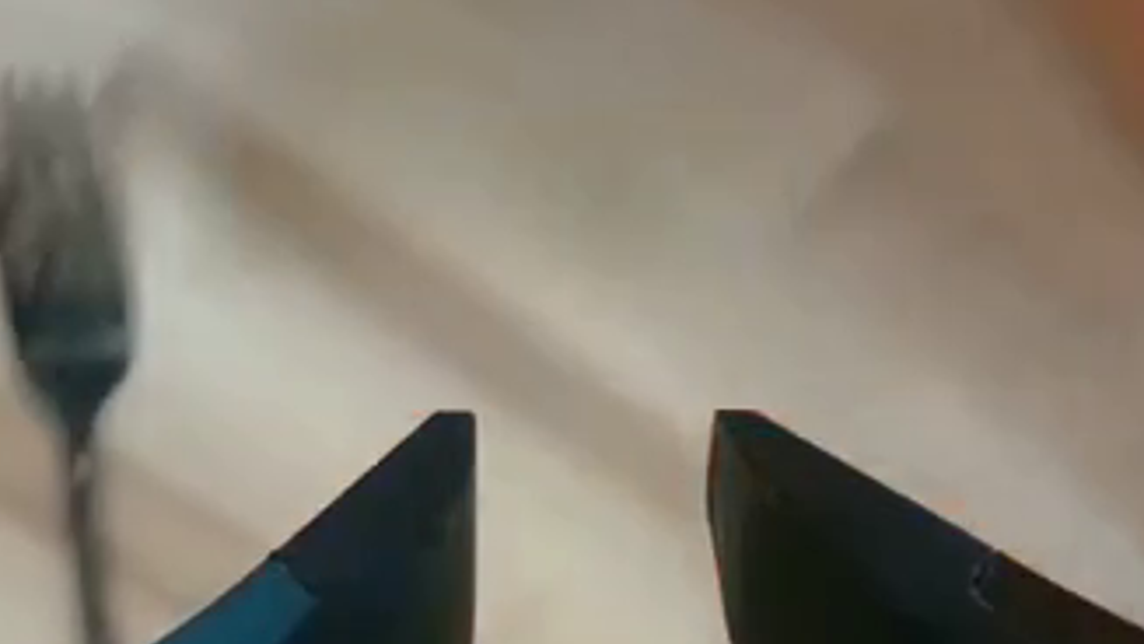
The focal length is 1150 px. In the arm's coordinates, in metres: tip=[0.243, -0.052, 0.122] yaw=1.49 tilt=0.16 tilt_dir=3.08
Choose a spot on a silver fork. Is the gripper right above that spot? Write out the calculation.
Silver fork: at (33, 145)
Going straight down, the gripper lands at: (568, 246)
Gap right in the picture ≈ -0.106 m
Gap up in the picture ≈ 0.022 m
Picture right, in the arm's axes = (cos(yaw), sin(yaw)) = (cos(1.49), sin(1.49)) = (0.081, 0.997)
Picture up, in the arm's axes = (-sin(yaw), cos(yaw)) = (-0.997, 0.081)
Move = gap right * picture right + gap up * picture up = -0.106 * (0.081, 0.997) + 0.022 * (-0.997, 0.081) = (-0.031, -0.104) m
Goal = tip + move = (0.243, -0.052) + (-0.031, -0.104) = (0.212, -0.156) m
Distance to move = sqrt((-0.031)^2 + (-0.104)^2) = 0.109 m
Lined up (within 0.02 m)? 0.109 >= 0.02, so no
